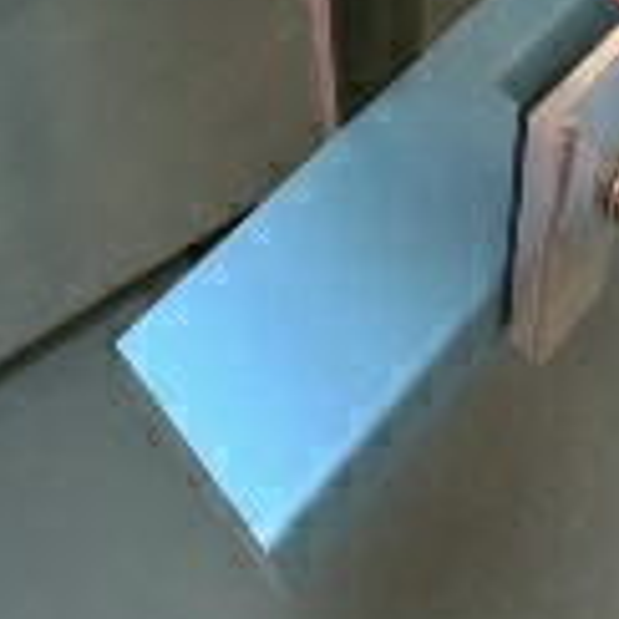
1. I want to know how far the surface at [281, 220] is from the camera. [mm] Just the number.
136
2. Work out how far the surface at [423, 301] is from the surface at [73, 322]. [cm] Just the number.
18.3
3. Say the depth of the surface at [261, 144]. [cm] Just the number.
28.6
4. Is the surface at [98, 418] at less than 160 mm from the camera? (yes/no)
no
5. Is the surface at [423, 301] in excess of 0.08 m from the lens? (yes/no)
yes
